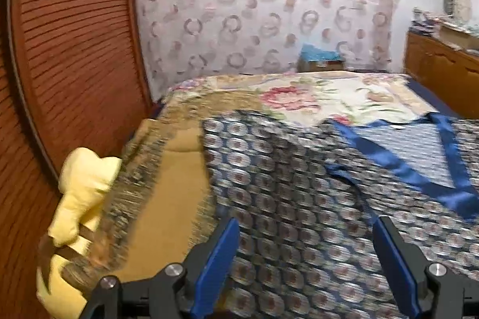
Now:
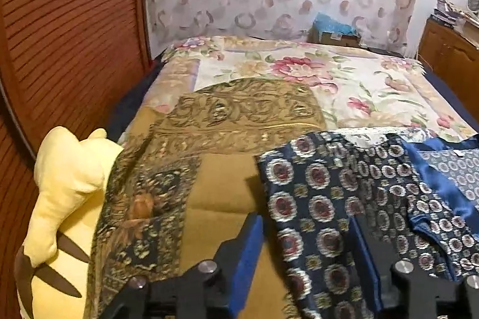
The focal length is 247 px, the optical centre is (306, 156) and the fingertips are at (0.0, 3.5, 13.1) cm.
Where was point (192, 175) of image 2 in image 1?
[170, 139]
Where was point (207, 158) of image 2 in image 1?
[180, 131]
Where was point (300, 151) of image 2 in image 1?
[230, 119]
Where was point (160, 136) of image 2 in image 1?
[154, 130]
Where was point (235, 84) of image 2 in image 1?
[204, 97]
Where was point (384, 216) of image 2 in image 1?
[300, 162]
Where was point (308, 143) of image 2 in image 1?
[236, 115]
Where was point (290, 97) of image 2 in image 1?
[239, 99]
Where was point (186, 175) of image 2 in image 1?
[167, 140]
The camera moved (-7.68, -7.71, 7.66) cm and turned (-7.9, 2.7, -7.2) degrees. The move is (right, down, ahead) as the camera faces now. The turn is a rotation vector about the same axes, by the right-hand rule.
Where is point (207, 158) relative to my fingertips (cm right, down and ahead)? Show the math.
Match in image 1: (180, 131)
Lens distortion: too large to triangulate
Depth ~ 15.0 cm
Right of the camera ~ -6.4 cm
Down from the camera ~ 0.1 cm
Offset = (right, down, depth) - fingertips = (-6.4, 0.1, 15.0) - (0.0, 3.5, 13.1) = (-6.4, -3.4, 1.9) cm
Between the fingers? no
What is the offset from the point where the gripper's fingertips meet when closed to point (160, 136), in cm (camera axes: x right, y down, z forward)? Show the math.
Match in image 1: (154, 130)
Lens distortion: too large to triangulate
Depth ~ 17.6 cm
Right of the camera ~ -11.9 cm
Down from the camera ~ -1.7 cm
Offset = (right, down, depth) - fingertips = (-11.9, -1.7, 17.6) - (0.0, 3.5, 13.1) = (-11.9, -5.2, 4.5) cm
Between the fingers? no
